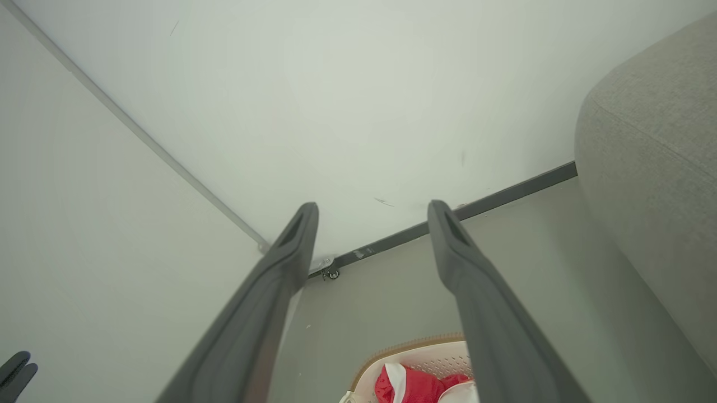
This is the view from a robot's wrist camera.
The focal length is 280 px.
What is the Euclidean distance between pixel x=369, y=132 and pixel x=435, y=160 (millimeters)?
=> 196 mm
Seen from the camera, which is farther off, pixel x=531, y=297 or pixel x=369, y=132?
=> pixel x=369, y=132
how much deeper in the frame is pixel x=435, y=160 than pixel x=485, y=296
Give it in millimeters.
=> 690 mm
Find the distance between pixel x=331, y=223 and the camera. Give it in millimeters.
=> 969 mm
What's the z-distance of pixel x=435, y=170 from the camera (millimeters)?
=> 780 mm
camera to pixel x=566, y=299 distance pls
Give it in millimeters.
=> 530 mm
